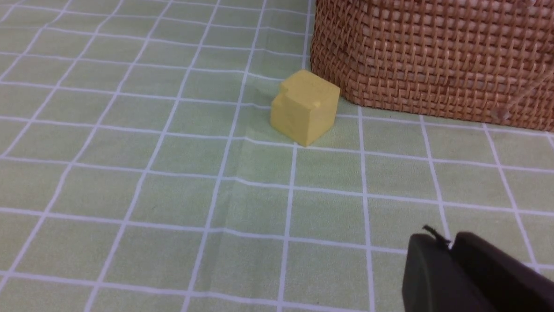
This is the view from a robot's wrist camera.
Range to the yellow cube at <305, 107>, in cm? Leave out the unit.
27.9
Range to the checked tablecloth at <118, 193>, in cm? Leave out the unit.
26.4
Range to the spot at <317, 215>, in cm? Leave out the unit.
26.0
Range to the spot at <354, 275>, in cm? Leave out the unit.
23.4
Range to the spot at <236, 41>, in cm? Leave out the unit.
40.0
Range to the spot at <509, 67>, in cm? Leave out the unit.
29.3
